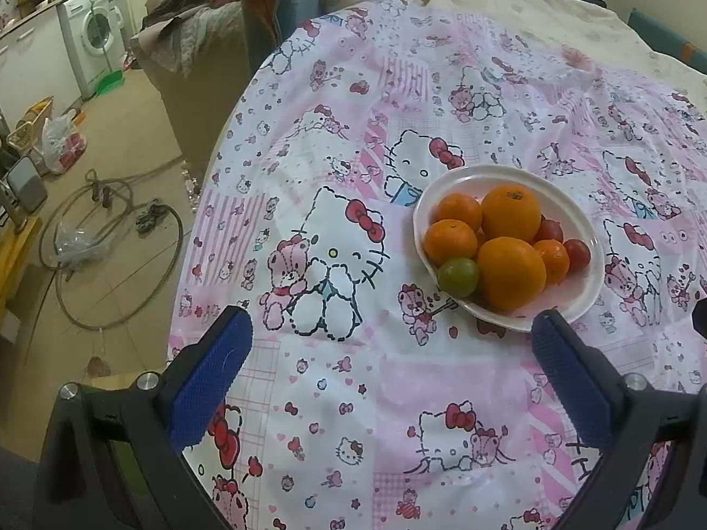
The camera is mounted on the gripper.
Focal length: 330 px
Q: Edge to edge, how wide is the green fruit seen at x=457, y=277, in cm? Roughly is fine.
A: 3 cm
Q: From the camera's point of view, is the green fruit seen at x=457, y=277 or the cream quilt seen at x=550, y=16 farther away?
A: The cream quilt
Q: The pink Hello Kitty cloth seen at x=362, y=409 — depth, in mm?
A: 193 mm
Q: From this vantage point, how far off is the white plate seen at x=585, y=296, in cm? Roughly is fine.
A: 26 cm
